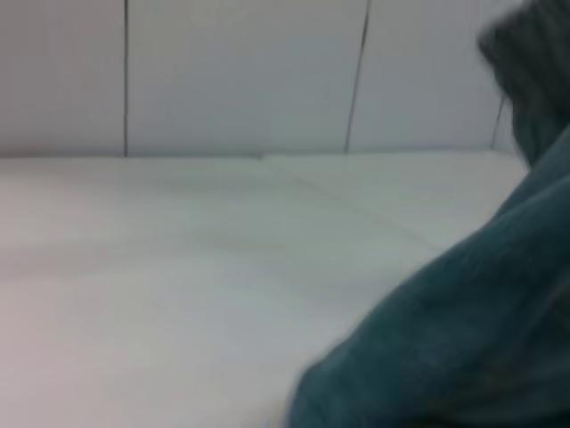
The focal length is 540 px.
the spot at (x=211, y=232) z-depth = 0.522 m.
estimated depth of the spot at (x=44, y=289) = 0.375 m.
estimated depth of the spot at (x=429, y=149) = 1.072 m.
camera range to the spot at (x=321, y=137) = 0.929 m.
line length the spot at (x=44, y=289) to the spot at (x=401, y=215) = 0.414 m.
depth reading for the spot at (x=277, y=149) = 0.895 m.
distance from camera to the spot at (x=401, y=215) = 0.653 m.
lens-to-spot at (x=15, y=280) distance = 0.383 m.
